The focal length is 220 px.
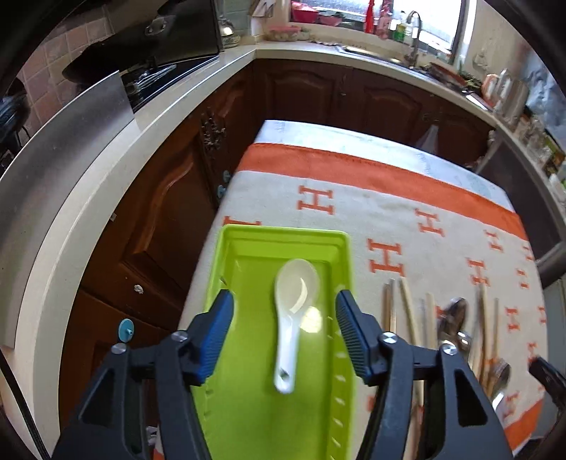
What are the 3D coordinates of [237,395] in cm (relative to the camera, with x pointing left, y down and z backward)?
(4.0, 13.9, -15.5)

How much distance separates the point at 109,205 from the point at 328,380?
28.4cm

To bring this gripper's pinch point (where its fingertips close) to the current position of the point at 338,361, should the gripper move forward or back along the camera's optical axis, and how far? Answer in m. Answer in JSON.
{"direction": "forward", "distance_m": 0.028}

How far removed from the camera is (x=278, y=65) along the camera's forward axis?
23.51 inches

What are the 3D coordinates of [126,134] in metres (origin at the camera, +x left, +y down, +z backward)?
(0.208, -0.141, -0.212)

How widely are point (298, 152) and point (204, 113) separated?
9.46 inches

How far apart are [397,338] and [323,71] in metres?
0.83

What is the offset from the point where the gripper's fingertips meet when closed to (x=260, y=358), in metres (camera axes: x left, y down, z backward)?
(0.019, 0.073, -0.045)

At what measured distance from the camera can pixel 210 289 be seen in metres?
0.17

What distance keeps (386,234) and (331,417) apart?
217mm

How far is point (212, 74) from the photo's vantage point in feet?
1.12

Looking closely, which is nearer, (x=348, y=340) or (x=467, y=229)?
(x=348, y=340)

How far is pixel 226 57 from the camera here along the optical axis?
0.46m

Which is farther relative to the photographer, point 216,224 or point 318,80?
point 318,80

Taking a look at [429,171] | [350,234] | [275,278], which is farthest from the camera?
[429,171]

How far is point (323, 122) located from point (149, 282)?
812 millimetres

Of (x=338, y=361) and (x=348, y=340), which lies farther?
(x=338, y=361)

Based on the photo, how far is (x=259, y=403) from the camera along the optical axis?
152 mm

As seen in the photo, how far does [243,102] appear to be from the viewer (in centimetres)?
61.4

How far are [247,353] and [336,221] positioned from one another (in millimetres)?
181

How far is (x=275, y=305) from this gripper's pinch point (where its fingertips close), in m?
0.08

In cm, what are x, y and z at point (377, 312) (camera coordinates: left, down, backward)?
(-9.9, 7.6, -20.1)

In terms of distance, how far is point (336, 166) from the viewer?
0.32 meters

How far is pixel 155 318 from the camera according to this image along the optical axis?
1.059 ft

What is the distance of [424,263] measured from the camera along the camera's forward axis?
232mm

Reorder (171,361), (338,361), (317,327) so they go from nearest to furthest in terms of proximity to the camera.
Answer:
(171,361), (338,361), (317,327)

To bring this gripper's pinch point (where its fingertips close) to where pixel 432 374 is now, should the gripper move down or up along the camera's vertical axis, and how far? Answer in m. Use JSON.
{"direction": "down", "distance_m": 0.019}
